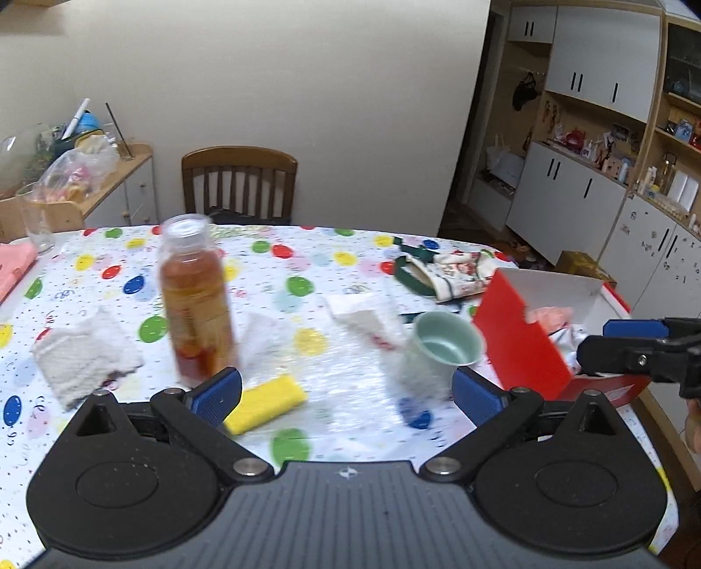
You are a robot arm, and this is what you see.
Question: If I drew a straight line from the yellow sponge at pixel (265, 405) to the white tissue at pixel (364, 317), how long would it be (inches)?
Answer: 7.8 inches

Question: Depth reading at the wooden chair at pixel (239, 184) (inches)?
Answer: 44.8 inches

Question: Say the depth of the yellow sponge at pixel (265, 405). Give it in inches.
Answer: 11.5 inches

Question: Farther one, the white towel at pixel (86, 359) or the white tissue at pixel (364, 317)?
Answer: The white tissue

